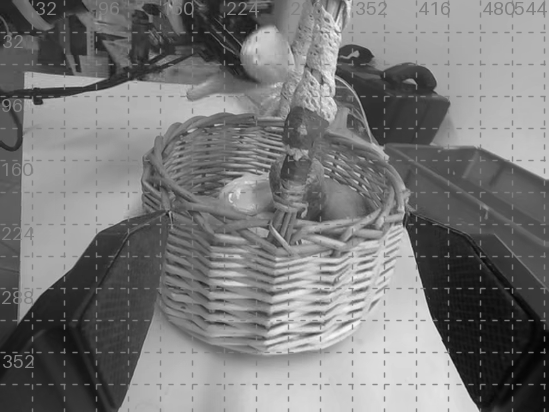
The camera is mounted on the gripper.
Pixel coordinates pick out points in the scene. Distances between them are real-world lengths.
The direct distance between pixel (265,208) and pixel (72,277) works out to 244 millimeters.
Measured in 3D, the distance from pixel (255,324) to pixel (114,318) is 157 millimeters.
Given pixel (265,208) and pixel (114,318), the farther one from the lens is pixel (265,208).
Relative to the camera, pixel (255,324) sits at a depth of 210 millimeters.
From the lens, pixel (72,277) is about 62 millimeters away.
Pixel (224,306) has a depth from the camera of 202 millimeters.
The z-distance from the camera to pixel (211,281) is 193 millimeters.
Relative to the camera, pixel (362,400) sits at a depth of 221 millimeters.
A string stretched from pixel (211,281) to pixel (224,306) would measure 20 millimeters.
